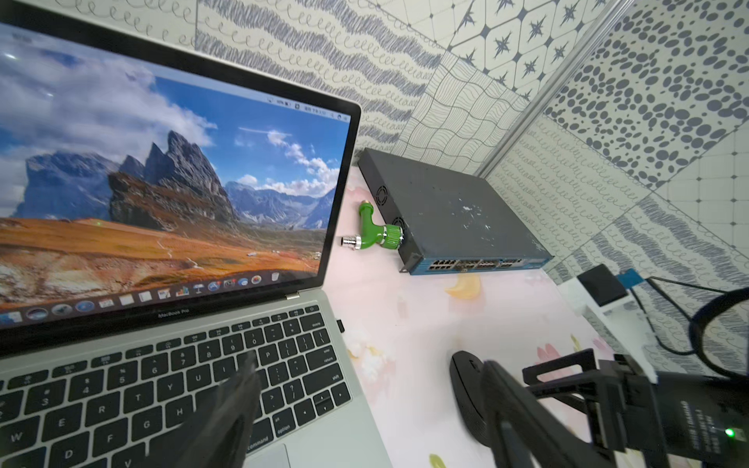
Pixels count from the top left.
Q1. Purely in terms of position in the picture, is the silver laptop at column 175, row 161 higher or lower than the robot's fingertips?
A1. higher

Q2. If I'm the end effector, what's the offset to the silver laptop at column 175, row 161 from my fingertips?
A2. left: 5.5 inches, up: 1.7 inches, forward: 5.0 inches

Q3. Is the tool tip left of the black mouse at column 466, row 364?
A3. yes

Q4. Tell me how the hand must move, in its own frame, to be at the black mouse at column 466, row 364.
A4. right: 4.9 inches, down: 8.4 inches, forward: 6.6 inches

